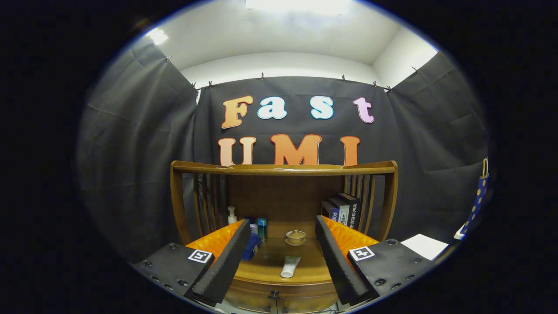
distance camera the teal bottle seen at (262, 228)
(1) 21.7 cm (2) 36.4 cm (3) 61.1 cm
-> (3)
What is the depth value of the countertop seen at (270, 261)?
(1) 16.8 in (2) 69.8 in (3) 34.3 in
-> (1)
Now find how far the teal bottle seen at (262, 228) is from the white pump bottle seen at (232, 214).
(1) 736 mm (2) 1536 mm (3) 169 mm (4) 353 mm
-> (3)
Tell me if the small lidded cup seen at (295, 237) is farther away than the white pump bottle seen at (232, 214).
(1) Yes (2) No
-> (2)
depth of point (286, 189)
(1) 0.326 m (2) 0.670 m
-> (2)
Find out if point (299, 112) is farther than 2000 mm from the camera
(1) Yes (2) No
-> (2)
